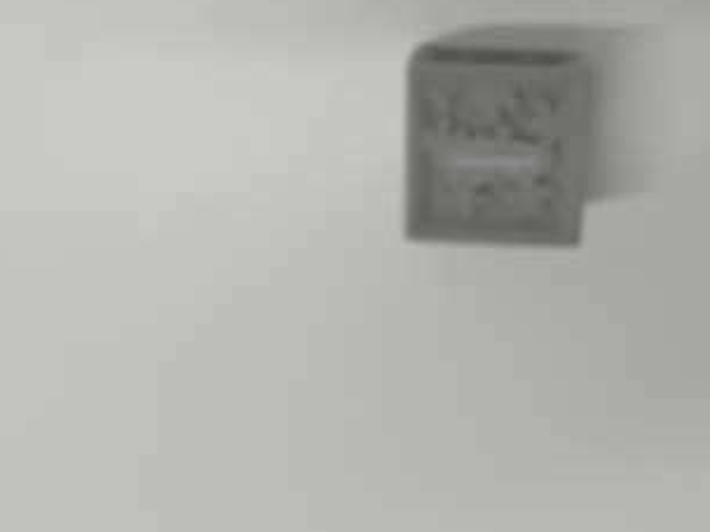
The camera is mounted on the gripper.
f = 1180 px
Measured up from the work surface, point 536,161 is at 50 millimetres.
